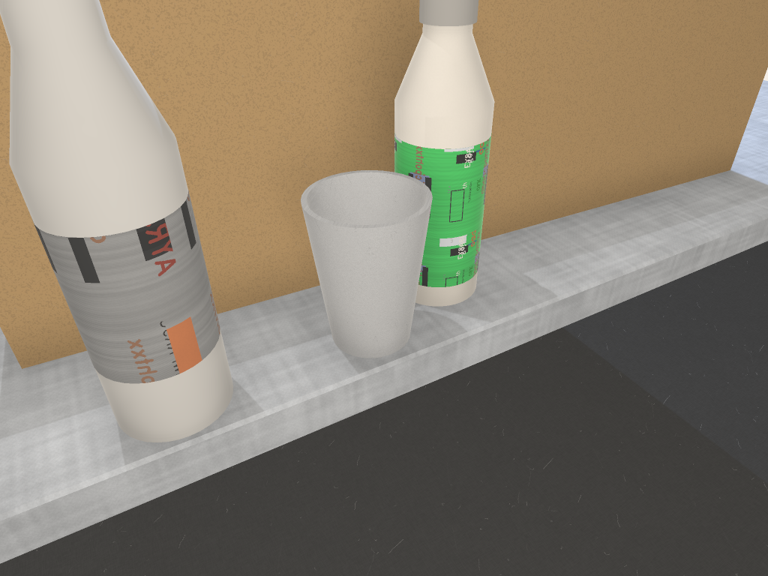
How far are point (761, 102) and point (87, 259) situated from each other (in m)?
0.800

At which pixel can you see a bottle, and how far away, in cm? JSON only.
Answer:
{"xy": [447, 145], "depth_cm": 30.0}

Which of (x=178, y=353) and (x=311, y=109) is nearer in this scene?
(x=178, y=353)

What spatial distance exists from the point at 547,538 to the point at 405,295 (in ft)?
3.118

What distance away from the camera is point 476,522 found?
1.096m

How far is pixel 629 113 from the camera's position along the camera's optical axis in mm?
433

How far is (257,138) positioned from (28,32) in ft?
0.452

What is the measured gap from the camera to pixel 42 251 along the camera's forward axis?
290mm

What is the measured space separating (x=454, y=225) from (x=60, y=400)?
23.7cm

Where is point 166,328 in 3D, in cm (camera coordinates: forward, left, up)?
(24.0, 9.4, -1.8)

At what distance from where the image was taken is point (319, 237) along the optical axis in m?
0.276

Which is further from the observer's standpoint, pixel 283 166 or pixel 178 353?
pixel 283 166

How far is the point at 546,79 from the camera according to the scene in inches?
14.96

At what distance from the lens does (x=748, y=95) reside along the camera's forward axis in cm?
48.7

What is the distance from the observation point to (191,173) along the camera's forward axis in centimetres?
30.4

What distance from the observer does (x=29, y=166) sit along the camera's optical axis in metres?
0.195

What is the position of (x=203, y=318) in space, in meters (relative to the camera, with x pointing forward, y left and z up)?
(0.256, 0.083, -0.014)

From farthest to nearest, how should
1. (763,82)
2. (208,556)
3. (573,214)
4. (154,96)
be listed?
(208,556) → (763,82) → (573,214) → (154,96)
